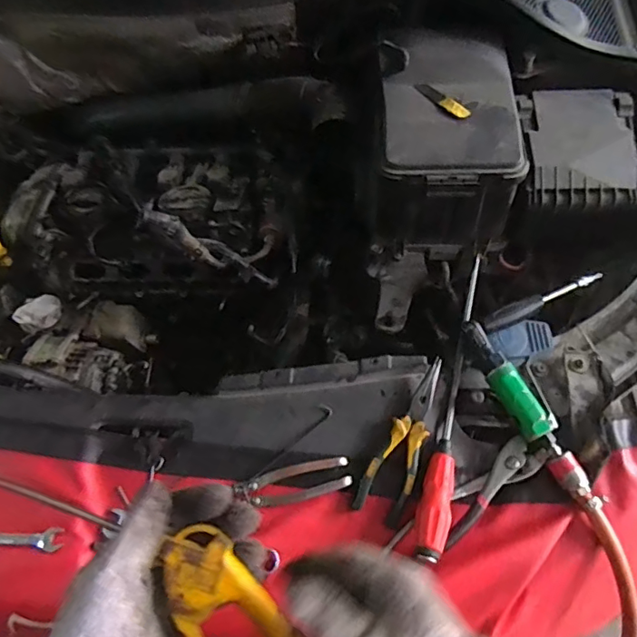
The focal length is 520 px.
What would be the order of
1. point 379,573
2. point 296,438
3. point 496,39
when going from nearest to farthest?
point 379,573 → point 296,438 → point 496,39

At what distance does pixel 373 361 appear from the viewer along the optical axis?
63.5 cm

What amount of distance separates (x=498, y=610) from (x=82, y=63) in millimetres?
1125

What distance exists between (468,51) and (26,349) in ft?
3.006

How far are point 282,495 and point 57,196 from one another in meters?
0.667

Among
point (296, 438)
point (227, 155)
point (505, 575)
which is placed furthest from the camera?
point (227, 155)

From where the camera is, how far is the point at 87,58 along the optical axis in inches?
39.87

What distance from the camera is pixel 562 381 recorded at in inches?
25.19

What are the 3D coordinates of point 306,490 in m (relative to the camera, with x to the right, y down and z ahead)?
(-0.013, 0.188, 0.574)

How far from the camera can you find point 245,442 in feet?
2.033

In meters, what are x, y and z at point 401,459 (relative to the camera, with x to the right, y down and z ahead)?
(0.094, 0.159, 0.591)

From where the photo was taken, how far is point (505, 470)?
583 millimetres

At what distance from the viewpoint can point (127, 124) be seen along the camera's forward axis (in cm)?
103.8

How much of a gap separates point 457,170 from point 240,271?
1.202 feet

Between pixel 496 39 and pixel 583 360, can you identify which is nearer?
pixel 583 360

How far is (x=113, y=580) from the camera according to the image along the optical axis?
321 mm

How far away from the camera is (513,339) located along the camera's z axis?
649mm

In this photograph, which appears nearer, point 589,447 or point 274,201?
point 589,447

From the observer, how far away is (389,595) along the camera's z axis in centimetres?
34.1

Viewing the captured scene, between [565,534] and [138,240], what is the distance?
761 mm

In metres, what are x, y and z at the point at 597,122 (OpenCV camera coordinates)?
(0.416, -0.292, 0.782)

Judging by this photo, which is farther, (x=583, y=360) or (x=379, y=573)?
(x=583, y=360)

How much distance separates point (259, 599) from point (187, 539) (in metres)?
0.064
